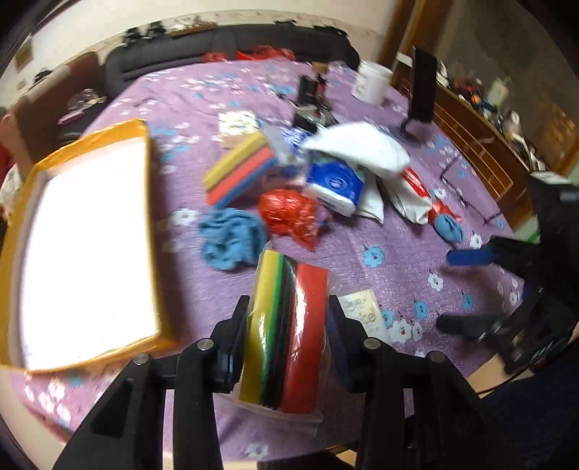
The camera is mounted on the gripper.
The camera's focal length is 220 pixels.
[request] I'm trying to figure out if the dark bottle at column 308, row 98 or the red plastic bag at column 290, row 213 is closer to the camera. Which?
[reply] The red plastic bag.
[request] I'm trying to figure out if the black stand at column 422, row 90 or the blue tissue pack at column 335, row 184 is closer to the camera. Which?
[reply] The blue tissue pack.
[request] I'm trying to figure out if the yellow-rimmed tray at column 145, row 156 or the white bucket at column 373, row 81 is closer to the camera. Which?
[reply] The yellow-rimmed tray.
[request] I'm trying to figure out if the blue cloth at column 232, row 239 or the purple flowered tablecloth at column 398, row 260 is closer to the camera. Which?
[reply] The blue cloth.
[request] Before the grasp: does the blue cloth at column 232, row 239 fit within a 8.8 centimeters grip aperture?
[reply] Yes.
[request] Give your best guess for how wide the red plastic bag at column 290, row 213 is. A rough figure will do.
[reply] 6 centimeters.
